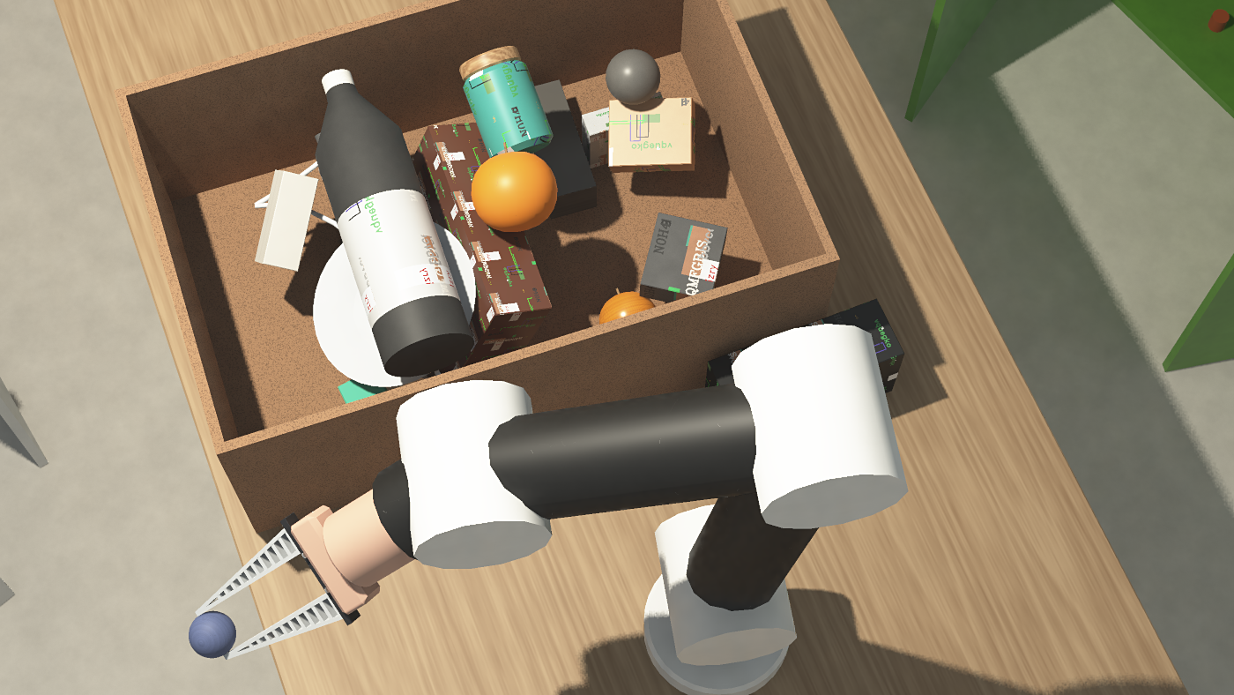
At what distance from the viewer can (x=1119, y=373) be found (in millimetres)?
3021

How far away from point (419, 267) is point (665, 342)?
0.807ft

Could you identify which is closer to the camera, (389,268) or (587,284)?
(389,268)

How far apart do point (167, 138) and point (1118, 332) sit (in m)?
1.631

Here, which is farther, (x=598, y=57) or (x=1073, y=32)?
(x=1073, y=32)

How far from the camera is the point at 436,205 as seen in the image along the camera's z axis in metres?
1.960

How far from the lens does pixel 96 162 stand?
3162 mm

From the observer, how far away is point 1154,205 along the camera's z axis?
3140 millimetres

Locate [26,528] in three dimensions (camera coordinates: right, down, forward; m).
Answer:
(-0.874, 0.268, 2.911)

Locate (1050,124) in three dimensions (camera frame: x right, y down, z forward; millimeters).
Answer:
(704, -362, 3199)

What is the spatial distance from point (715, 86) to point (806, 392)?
736 mm

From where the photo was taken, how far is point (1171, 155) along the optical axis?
10.423ft

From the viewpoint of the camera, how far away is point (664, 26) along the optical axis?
2.131 m

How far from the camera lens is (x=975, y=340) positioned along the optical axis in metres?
2.051

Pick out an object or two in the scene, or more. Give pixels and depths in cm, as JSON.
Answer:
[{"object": "block", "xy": [286, 220], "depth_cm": 195.1}, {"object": "ball", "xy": [211, 634], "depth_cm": 165.4}]

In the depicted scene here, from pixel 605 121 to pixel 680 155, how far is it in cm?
9.3

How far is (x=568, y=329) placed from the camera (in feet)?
6.728

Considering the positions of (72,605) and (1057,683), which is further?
(72,605)
